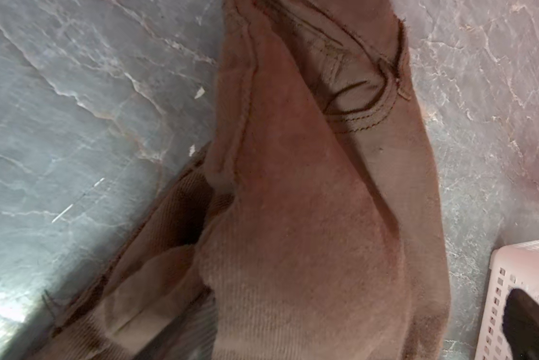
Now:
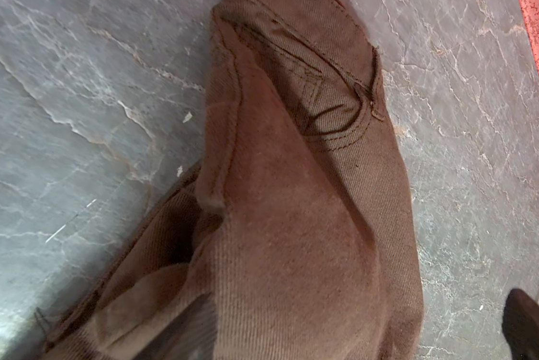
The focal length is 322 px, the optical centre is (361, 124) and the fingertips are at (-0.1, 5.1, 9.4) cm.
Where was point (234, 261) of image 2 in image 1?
[246, 247]
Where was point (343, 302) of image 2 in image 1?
[367, 296]
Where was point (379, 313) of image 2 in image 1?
[404, 308]
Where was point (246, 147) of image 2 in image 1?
[260, 119]
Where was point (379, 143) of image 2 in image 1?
[405, 124]
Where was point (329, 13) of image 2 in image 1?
out of view
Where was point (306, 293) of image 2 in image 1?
[326, 286]
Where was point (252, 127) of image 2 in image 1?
[268, 96]
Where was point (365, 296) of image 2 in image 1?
[390, 289]
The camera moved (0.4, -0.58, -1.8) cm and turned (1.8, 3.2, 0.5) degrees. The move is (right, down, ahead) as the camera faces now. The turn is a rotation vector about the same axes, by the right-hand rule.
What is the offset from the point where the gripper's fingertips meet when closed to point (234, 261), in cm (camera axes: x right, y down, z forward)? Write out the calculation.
Match in image 1: (246, 247)
Lens distortion: small
Corrected for the turn = (246, 247) rotated by (-1.8, -3.2, -0.5) degrees = (225, 263)
Parallax in x = 225 - 234 = -9 px, too small to triangulate
Depth ≈ 12.0 cm
Right of the camera ≈ -4.7 cm
Down from the camera ≈ 4.8 cm
From the fingertips = (right, down, depth) - fingertips = (-4.7, 4.8, 12.0) - (-0.1, 5.1, 9.4) = (-4.6, -0.3, 2.6) cm
Is that point where the fingertips would close? no
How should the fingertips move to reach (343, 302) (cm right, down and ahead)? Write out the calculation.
Match in image 1: (367, 296)
Lens distortion: small
Corrected for the turn = (367, 296) rotated by (-1.8, -3.2, -0.5) degrees = (351, 309)
Parallax in x = 351 - 343 = 8 px, too small to triangulate
Depth ≈ 15.8 cm
Right of the camera ≈ -0.9 cm
Down from the camera ≈ 8.1 cm
From the fingertips = (right, down, depth) - fingertips = (-0.9, 8.1, 15.8) - (-0.1, 5.1, 9.4) = (-0.8, 3.0, 6.4) cm
Is that point where the fingertips would close? no
